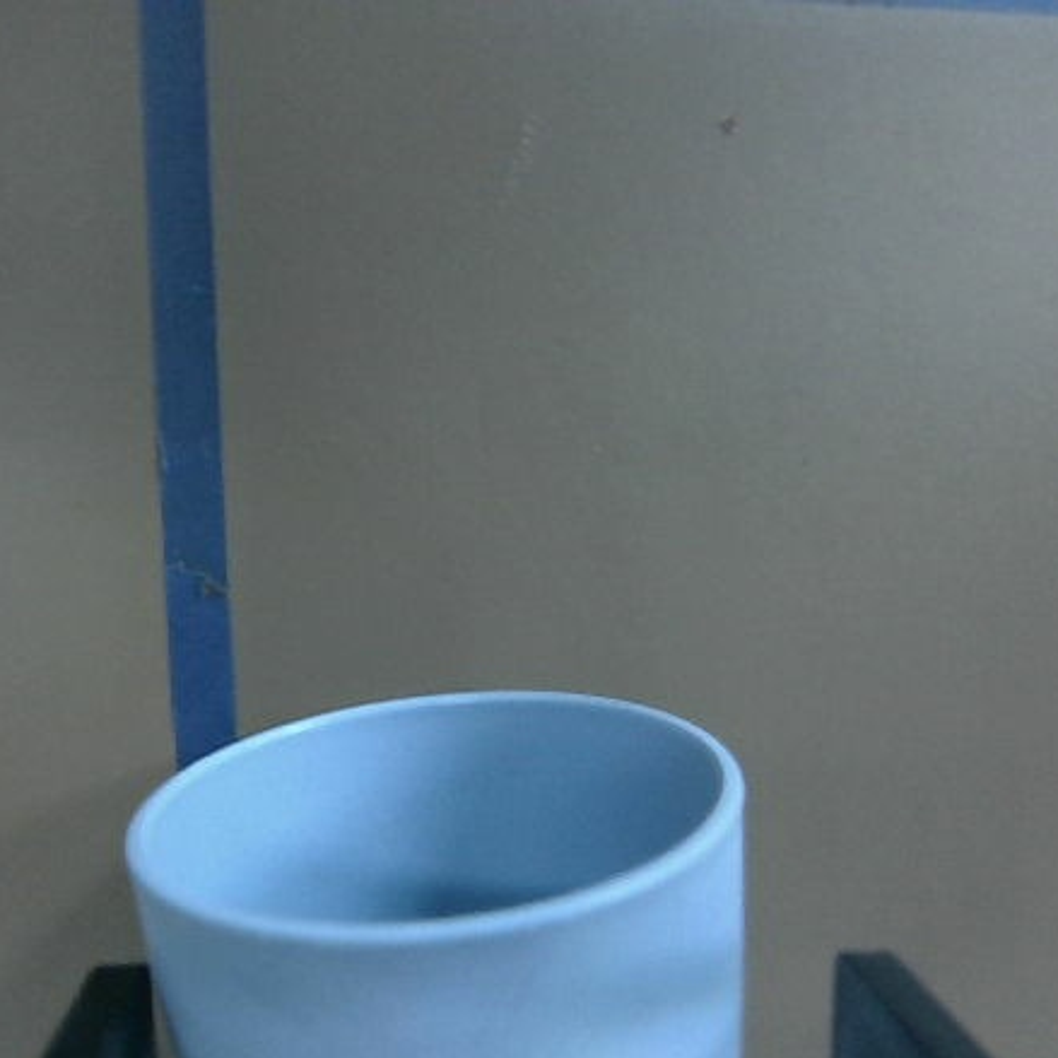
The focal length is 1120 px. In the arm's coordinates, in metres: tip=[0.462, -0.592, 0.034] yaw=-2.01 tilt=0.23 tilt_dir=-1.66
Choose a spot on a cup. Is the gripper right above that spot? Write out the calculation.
Cup: pixel (447, 965)
Spot straight below the gripper: (485, 985)
Offset right in the picture: about -0.015 m
Offset up in the picture: about 0.018 m
Picture right, in the arm's axes = (cos(yaw), sin(yaw)) = (cos(-2.01), sin(-2.01)) = (-0.425, -0.905)
Picture up, in the arm's axes = (-sin(yaw), cos(yaw)) = (0.905, -0.425)
Move = offset right * picture right + offset up * picture up = -0.015 * (-0.425, -0.905) + 0.018 * (0.905, -0.425) = (0.023, 0.006) m
New position = tip + move = (0.462, -0.592) + (0.023, 0.006) = (0.485, -0.586) m
Distance to move = sqrt(0.023^2 + 0.006^2) = 0.024 m
Lined up (within 0.02 m)? 0.024 >= 0.02, so no
